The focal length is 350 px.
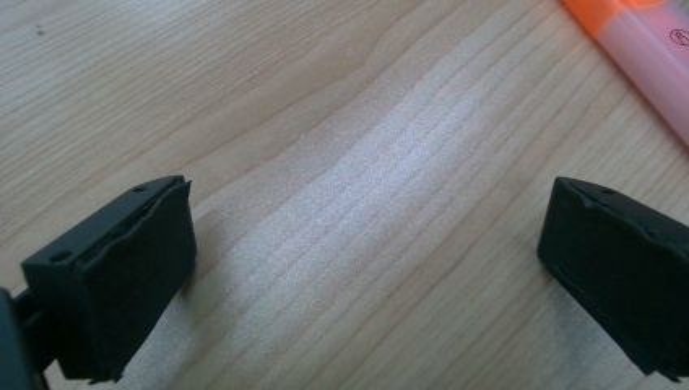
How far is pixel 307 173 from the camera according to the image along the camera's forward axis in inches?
4.19

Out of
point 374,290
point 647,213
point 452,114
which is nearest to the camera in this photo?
point 647,213

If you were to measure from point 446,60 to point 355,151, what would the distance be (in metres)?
0.049

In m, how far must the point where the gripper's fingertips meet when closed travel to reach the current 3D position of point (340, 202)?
0.014

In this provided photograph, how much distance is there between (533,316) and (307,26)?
0.389 ft

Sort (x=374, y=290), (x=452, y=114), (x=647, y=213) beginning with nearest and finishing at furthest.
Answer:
(x=647, y=213) → (x=374, y=290) → (x=452, y=114)

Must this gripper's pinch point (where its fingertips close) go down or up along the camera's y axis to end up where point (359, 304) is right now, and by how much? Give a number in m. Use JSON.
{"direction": "down", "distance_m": 0.027}

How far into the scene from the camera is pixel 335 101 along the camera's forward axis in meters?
0.116

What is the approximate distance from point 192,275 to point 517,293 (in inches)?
3.44

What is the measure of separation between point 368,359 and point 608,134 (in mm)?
103

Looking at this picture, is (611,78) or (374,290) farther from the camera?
(611,78)

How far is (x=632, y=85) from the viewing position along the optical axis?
12.0 centimetres

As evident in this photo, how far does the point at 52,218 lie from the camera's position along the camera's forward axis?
10.1 cm

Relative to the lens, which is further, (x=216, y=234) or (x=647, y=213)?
(x=216, y=234)

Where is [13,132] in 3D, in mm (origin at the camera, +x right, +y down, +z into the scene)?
(-105, -20, 111)

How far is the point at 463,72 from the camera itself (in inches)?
4.78

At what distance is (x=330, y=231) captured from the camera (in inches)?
3.92

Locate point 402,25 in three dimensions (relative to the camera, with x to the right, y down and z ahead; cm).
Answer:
(2.1, -6.3, 13.0)

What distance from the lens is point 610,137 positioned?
11.2 cm

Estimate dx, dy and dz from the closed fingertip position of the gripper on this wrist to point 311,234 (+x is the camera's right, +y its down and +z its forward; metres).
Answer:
(-0.019, 0.009, -0.012)

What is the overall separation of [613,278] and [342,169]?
0.070 metres

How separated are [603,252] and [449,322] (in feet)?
0.128

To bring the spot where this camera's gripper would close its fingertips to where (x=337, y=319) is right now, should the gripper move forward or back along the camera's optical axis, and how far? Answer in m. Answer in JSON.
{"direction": "back", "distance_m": 0.021}

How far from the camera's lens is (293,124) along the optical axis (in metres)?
0.113

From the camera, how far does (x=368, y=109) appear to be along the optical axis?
11.5 centimetres

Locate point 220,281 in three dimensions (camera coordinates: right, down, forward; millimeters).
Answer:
(-33, 23, 94)
